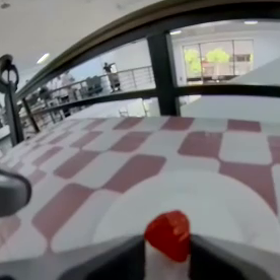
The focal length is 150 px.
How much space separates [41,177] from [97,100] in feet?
1.55

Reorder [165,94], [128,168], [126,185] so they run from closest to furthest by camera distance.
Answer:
[126,185] < [128,168] < [165,94]

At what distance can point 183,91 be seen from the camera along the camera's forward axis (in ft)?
1.36

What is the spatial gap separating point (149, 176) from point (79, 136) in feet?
0.99

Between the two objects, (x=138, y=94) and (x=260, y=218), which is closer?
(x=260, y=218)

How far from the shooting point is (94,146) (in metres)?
0.34

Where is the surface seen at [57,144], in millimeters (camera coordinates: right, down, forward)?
(-240, 8, 430)

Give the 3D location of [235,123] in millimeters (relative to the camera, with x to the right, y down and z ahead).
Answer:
(193, -40, 278)

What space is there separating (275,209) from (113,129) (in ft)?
1.21

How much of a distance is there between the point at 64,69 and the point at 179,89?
557mm

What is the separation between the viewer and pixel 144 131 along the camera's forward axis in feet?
1.12

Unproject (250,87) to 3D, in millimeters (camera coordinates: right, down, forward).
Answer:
(261, -136, 310)

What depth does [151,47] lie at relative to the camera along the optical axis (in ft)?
1.30

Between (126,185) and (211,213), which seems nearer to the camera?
(211,213)

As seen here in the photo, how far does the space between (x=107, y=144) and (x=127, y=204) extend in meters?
0.19

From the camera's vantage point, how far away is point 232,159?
0.606 feet

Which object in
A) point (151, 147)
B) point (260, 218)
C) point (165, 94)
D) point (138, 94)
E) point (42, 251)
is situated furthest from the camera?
point (138, 94)

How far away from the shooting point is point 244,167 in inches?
6.50

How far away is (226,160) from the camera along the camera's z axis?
186 millimetres

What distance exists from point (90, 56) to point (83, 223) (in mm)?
576

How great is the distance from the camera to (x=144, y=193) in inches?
6.30

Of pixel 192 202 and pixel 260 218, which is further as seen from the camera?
pixel 192 202

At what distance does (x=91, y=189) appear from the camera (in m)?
0.20
